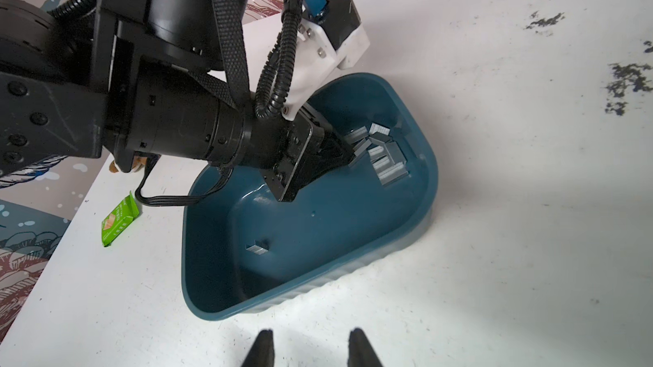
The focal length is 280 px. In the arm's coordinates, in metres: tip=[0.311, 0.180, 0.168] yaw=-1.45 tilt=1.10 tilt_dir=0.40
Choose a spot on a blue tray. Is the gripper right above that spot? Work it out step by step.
Blue tray: pixel (350, 219)
Going straight down, the gripper lands at: (405, 355)
Offset right in the picture ≈ -0.031 m
Offset up in the picture ≈ 0.110 m
Picture right, in the arm's axes = (cos(yaw), sin(yaw)) = (cos(-1.45), sin(-1.45)) = (0.121, -0.993)
Picture up, in the arm's axes = (-sin(yaw), cos(yaw)) = (0.993, 0.121)
Move = offset right * picture right + offset up * picture up = -0.031 * (0.121, -0.993) + 0.110 * (0.993, 0.121) = (0.105, 0.044) m
Target = tip + move = (0.311, 0.180) + (0.105, 0.044) = (0.416, 0.224) m
Length of the move = sqrt(0.105^2 + 0.044^2) = 0.114 m
Lined up (within 0.02 m)? 0.114 >= 0.02, so no
